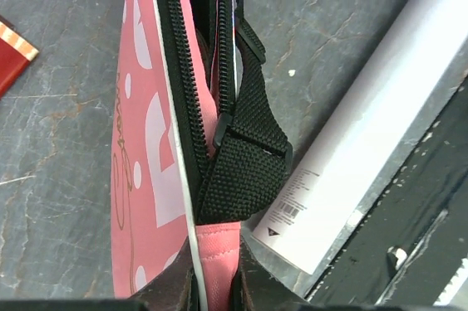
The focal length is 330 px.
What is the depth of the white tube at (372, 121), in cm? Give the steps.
Physical size ~ 6.1 cm
Endpoints: (342, 101), (399, 139)
Apparent size = sqrt((399 - 342)**2 + (139 - 101)**2) = 69 px
Distance = focal length * physical size / apparent size = 330 * 6.1 / 69 = 29.2 cm
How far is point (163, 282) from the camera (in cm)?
9.1
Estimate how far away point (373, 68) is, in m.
0.297
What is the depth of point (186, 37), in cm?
11.1
